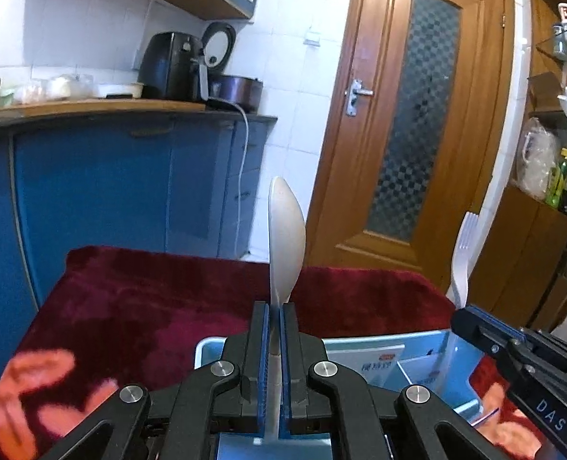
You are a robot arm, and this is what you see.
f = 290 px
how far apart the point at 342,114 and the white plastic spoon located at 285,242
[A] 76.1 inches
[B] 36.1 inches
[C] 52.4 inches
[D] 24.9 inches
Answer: [C]
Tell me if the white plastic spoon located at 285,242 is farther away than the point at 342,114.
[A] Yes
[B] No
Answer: [B]
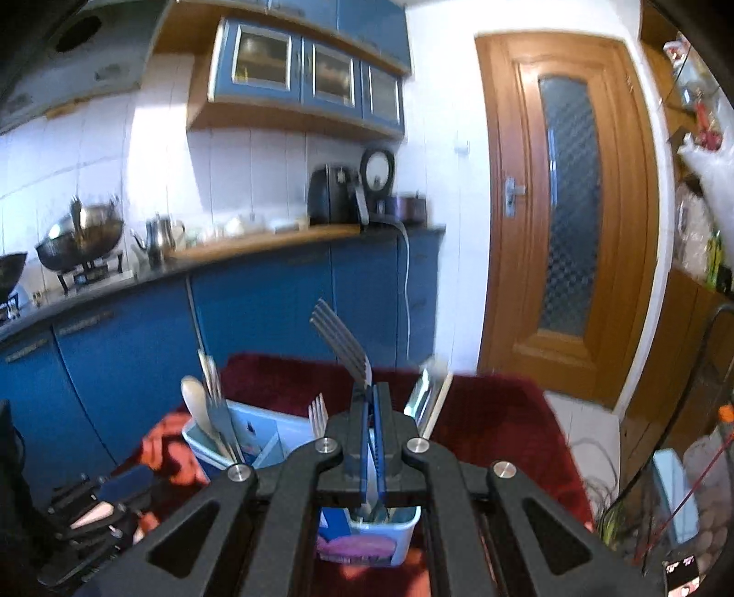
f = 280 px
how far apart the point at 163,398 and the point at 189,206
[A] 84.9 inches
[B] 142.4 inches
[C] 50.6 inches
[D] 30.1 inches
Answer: [D]
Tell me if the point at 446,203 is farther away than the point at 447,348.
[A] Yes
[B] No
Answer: [B]
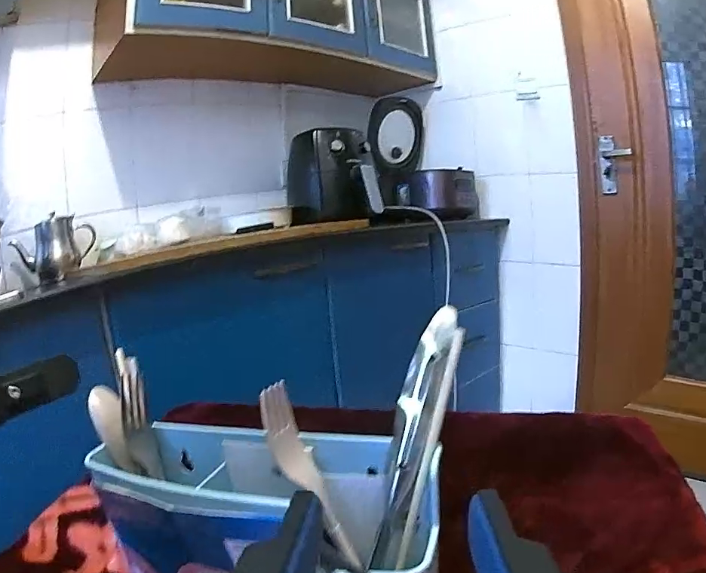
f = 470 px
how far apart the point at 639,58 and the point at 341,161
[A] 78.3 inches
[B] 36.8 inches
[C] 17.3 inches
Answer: [B]
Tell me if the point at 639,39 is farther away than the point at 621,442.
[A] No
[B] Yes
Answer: [B]
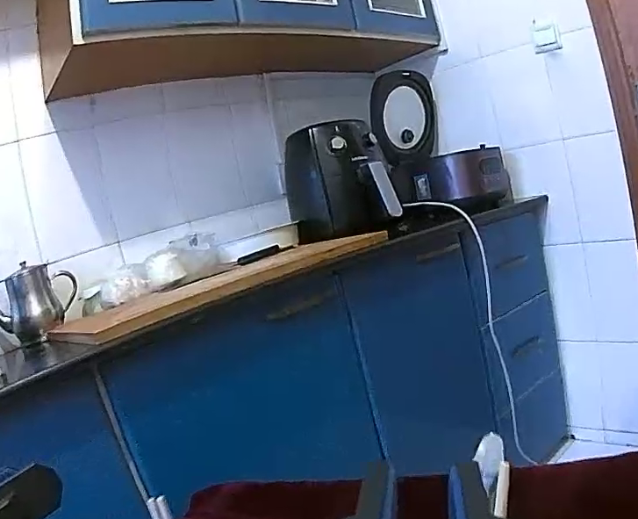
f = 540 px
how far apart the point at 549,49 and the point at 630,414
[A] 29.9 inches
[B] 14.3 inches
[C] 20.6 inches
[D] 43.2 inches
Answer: [D]
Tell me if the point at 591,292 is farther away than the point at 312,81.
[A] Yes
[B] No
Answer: [B]
